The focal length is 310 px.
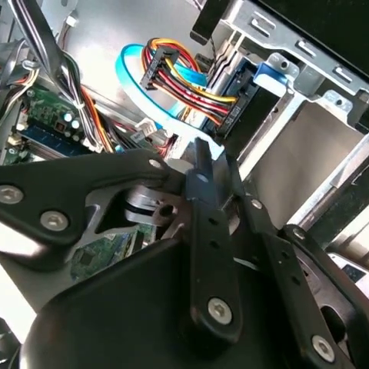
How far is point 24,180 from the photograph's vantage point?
0.08 m

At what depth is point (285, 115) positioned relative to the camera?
164 millimetres

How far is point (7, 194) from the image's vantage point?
72 millimetres

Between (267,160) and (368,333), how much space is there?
0.800 feet

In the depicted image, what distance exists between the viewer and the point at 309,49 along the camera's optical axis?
134 mm

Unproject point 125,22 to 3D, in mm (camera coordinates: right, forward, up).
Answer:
(-56, 286, 153)

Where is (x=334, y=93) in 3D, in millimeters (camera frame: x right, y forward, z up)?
(76, 153, 46)

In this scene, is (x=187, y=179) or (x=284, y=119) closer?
(x=187, y=179)

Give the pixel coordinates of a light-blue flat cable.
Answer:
[124,75]

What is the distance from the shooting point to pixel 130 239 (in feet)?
1.15

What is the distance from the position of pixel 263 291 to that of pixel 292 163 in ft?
0.64

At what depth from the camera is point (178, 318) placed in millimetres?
67

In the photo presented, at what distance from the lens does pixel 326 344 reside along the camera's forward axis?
0.222 feet

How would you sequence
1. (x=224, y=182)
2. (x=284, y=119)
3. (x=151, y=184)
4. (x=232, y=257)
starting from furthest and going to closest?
(x=284, y=119), (x=224, y=182), (x=151, y=184), (x=232, y=257)

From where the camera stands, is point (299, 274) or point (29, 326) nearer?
point (29, 326)

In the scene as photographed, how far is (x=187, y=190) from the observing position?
10.8cm

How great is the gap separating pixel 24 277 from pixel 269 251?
0.07 metres

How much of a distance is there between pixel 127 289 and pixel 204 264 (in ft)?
0.06
